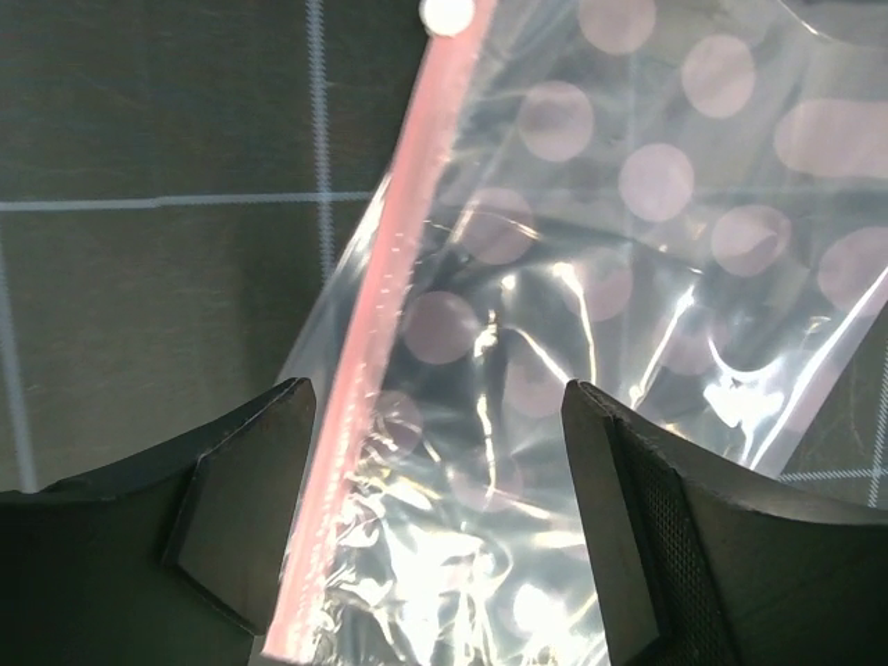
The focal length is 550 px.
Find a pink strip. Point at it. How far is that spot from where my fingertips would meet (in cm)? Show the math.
Where the fingertips would meet: at (435, 398), depth ≈ 14.9 cm
Pink strip: at (430, 128), depth ≈ 17.4 cm
Ahead = object depth − fingertip depth = 17.4 − 14.9 = 2.5 cm
Right of the fingertips ≈ -0.2 cm
Down from the fingertips ≈ -8.4 cm
Straight-line distance = √(ahead² + right² + down²) = √(2.5² + (-0.2)² + (-8.4)²) = 8.8 cm
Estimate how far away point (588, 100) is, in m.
0.180
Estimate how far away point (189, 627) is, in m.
0.081
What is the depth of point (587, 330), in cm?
19.2
